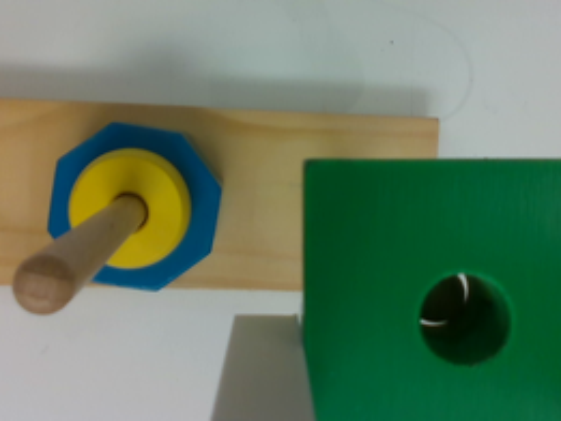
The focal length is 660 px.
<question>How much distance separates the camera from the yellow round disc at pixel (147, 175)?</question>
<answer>25.9 cm.</answer>
